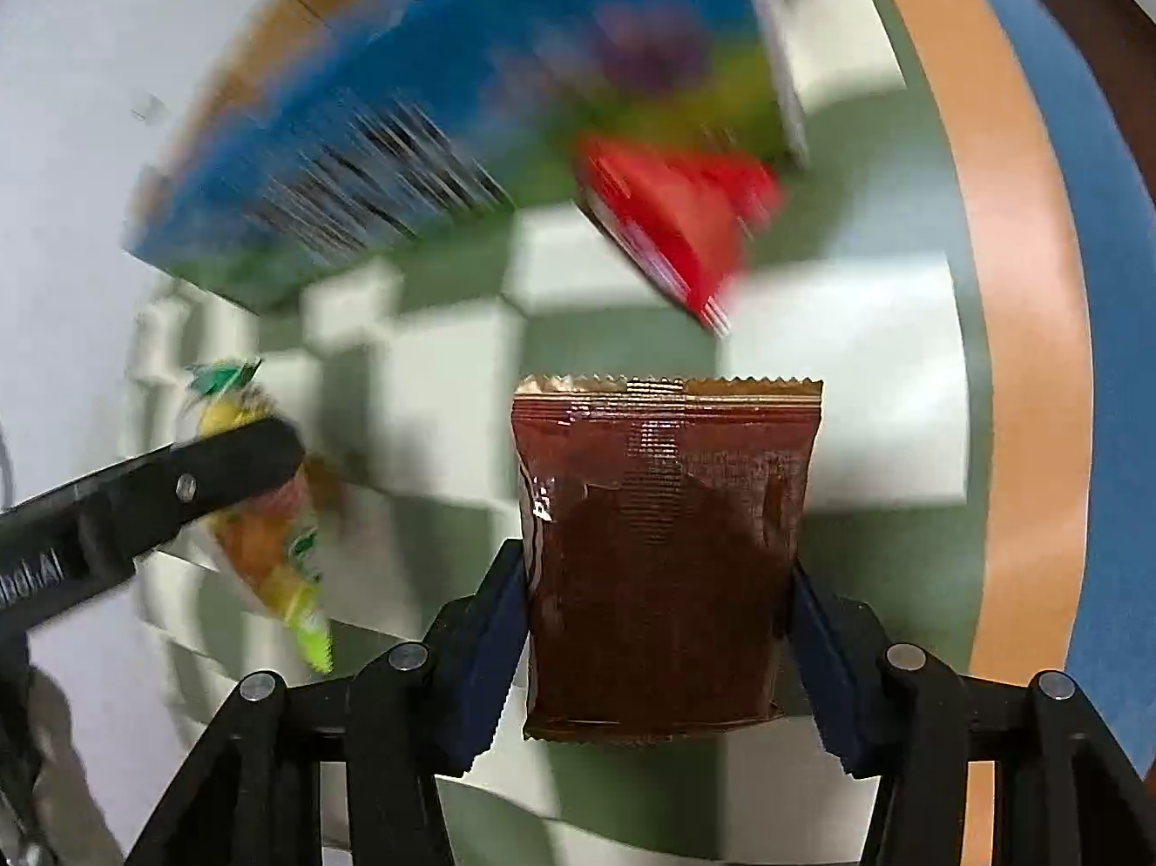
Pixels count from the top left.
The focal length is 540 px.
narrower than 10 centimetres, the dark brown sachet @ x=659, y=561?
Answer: yes
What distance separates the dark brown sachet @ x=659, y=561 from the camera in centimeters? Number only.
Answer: 10
